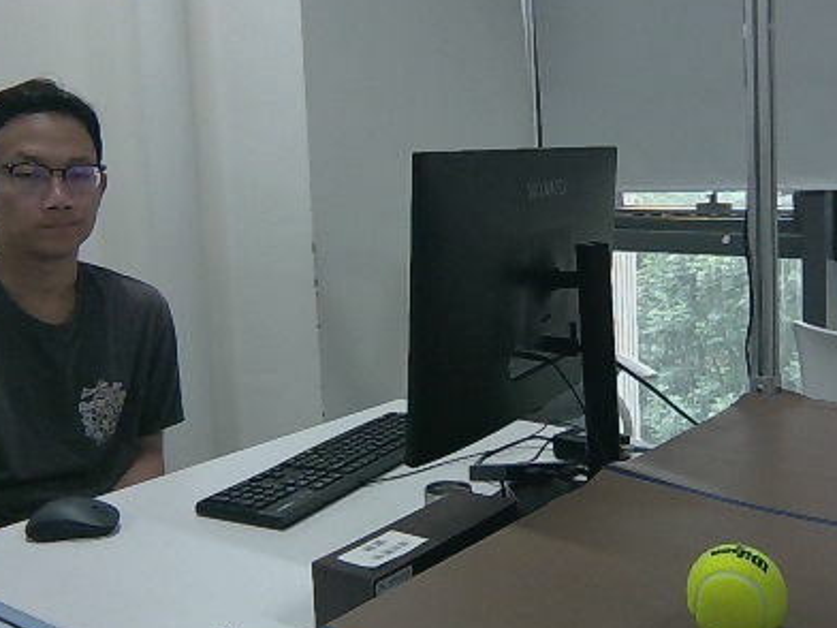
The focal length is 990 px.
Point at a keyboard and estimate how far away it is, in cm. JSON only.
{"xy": [287, 492], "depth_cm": 124.7}
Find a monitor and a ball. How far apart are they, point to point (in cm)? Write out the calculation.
Monitor: pixel (509, 315), depth ≈ 113.0 cm
Ball: pixel (737, 588), depth ≈ 66.8 cm
Gap across the image ≈ 22.0 cm
Depth gap = 113.0 - 66.8 = 46.2 cm
Distance = √(gap across the image² + depth gap²) = √(22.0² + 46.2²) = 51.2 cm
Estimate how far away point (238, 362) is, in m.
2.41
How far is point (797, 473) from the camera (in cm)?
102.0
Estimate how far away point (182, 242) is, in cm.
238.5
